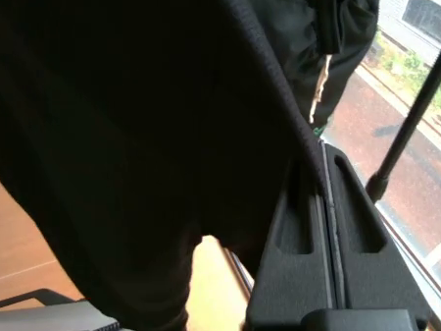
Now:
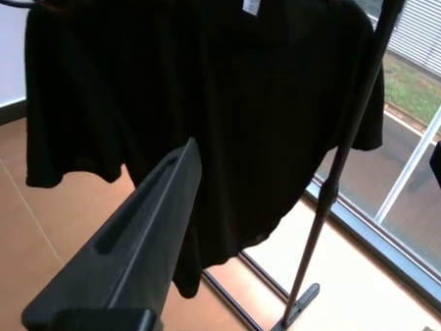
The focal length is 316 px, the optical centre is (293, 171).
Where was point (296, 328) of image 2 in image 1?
out of view
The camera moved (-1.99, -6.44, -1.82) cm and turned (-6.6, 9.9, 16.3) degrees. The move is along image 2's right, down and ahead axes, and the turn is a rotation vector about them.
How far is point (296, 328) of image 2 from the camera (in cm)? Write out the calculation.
Match in image 1: out of view, so can't triangulate
Depth by eye ~ 112.8 cm
